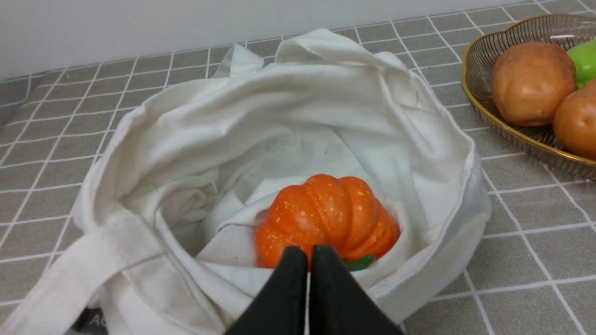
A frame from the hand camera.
Is point (x=133, y=35) further away from the camera than point (x=71, y=208)? Yes or no?
yes

Find the depth of point (x=20, y=157). In cm, please.
42.6

Say the depth of point (x=295, y=252). In cm, please.
10.8

What's the distance to point (x=569, y=223) from the camera position (cm)?
28.3

what is distance of point (x=105, y=81) to the camera
In cm, please.
53.1

What's the spatial distance between point (x=547, y=292) and point (x=105, y=81) (cm)?
51.7

Find the distance between point (x=547, y=292) and the camera. In cm, please.
24.6

Please estimate how far point (x=71, y=208) lies from point (x=295, y=252). In cm, please.
32.1

